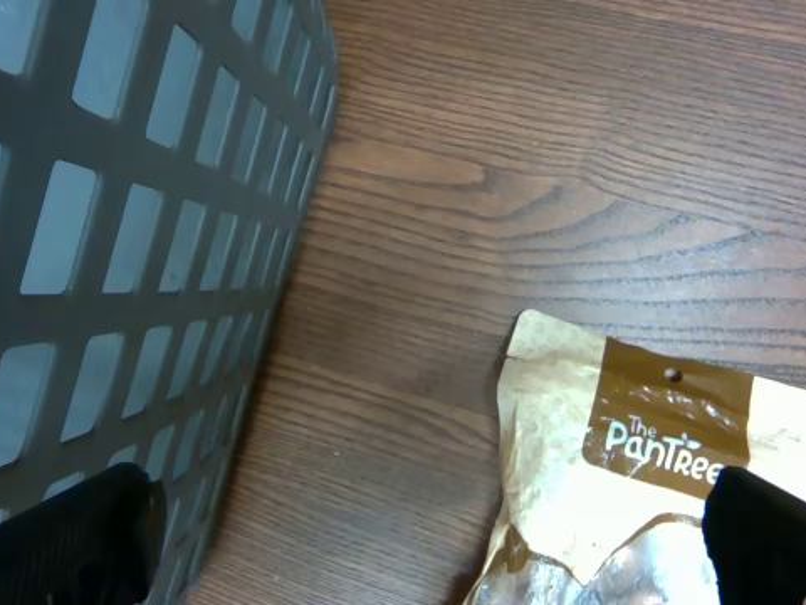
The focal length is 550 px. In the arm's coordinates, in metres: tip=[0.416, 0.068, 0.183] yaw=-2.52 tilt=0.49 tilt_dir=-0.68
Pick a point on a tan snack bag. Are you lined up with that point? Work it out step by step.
Tan snack bag: at (628, 420)
Going straight down, the gripper lands at: (466, 376)
Offset right in the picture ≈ 0.075 m
Offset up in the picture ≈ -0.016 m
Picture right, in the arm's axes = (cos(yaw), sin(yaw)) = (cos(-2.52), sin(-2.52)) = (-0.813, -0.582)
Picture up, in the arm's axes = (-sin(yaw), cos(yaw)) = (0.582, -0.813)
Move = offset right × picture right + offset up × picture up = 0.075 × (-0.813, -0.582) + (-0.016) × (0.582, -0.813) = (-0.070, -0.031) m
Target = tip + move = (0.416, 0.068) + (-0.070, -0.031) = (0.346, 0.037) m
Distance to move = √((-0.070)² + (-0.031)²) = 0.077 m
Lined up (within 0.02 m)? 0.077 ≥ 0.02, so no
